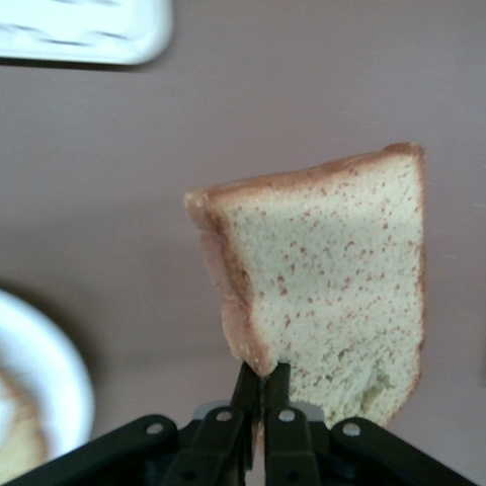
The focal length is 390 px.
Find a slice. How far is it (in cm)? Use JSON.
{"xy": [314, 250], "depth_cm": 15.6}
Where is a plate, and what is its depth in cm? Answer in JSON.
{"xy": [32, 349], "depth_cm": 31.0}
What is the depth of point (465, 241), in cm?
42.4
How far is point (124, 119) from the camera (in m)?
0.313
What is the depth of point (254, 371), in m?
0.150
